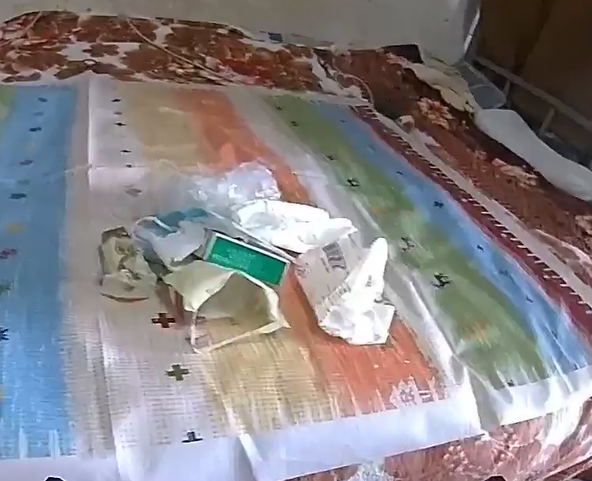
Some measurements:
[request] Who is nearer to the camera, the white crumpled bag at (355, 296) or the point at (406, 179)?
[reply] The white crumpled bag at (355, 296)
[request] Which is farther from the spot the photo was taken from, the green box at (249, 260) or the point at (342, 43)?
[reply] The point at (342, 43)
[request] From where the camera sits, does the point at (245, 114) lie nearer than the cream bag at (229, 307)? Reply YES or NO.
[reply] NO
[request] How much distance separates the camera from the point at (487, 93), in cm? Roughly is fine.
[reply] 137 centimetres
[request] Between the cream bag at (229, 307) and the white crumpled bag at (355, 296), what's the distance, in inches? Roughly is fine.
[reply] 4 inches
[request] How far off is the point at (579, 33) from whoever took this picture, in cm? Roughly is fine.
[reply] 107 centimetres
